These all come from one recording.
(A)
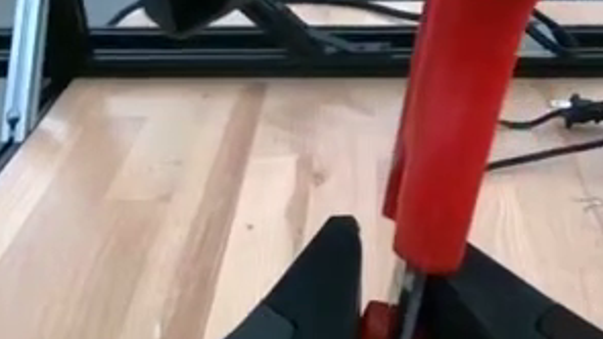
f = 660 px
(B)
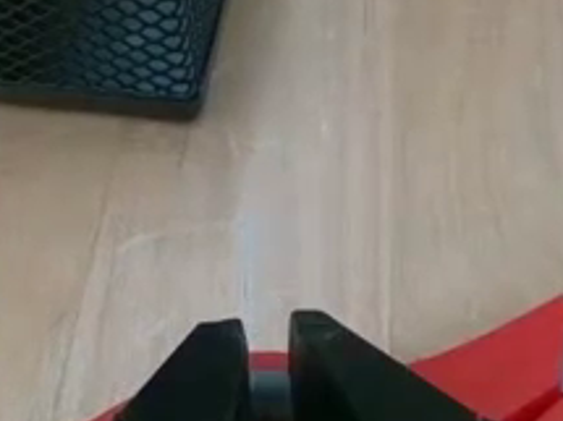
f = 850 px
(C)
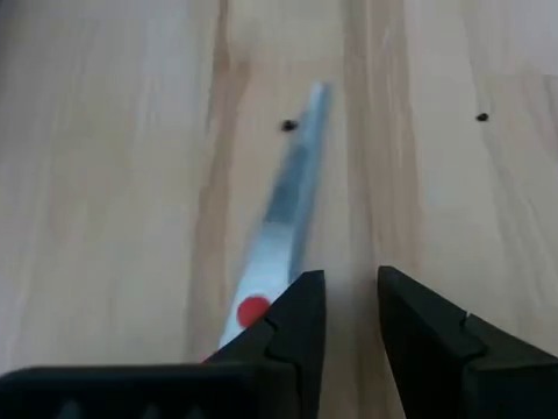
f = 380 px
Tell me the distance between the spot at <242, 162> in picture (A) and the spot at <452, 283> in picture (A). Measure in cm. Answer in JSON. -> {"value_cm": 40.8}
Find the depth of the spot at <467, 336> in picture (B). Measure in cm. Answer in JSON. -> {"value_cm": 12.7}
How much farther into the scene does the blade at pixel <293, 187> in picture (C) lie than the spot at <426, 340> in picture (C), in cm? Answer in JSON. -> {"value_cm": 5.8}
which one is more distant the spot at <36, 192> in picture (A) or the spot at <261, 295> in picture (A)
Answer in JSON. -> {"value": "spot at <36, 192> in picture (A)"}
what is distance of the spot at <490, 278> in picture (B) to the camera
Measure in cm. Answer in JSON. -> {"value_cm": 13.1}
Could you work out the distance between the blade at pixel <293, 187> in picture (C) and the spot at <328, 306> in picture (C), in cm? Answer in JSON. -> {"value_cm": 4.0}
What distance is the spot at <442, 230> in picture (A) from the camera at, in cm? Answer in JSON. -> {"value_cm": 7.9}
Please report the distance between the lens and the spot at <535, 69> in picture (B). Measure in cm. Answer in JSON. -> {"value_cm": 15.4}
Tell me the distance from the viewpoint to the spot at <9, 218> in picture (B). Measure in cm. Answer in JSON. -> {"value_cm": 14.2}
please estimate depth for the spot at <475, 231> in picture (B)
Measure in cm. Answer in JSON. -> {"value_cm": 13.5}
